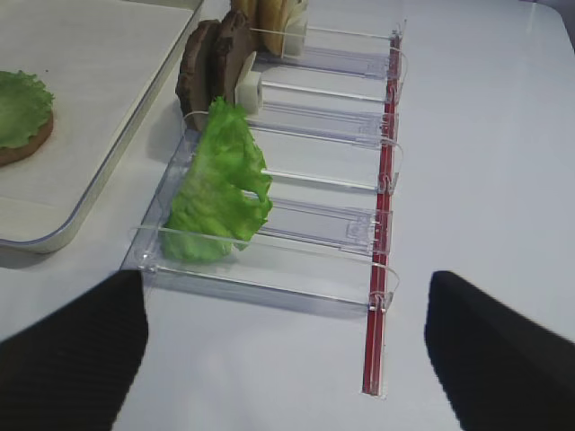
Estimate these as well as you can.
[INFO] the meat patties at pixel (197, 72) horizontal side vs hand: Left
[INFO] required lateral move for the bulky green leaf at pixel (217, 184): Left
[INFO] end effector to the bulky green leaf at pixel (217, 184) axial: 176mm
[INFO] the meat patties at pixel (197, 72) vert. offset from the gripper axis, wrist cam: 43mm up
[INFO] sensor-to-meat patties at pixel (197, 72) distance: 333mm
